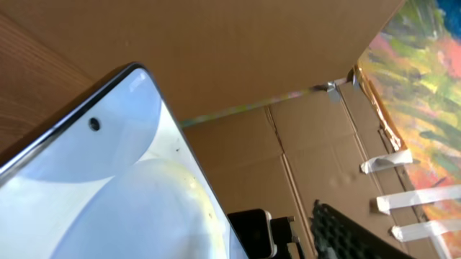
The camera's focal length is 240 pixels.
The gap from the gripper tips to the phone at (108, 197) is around 5.2 centimeters.
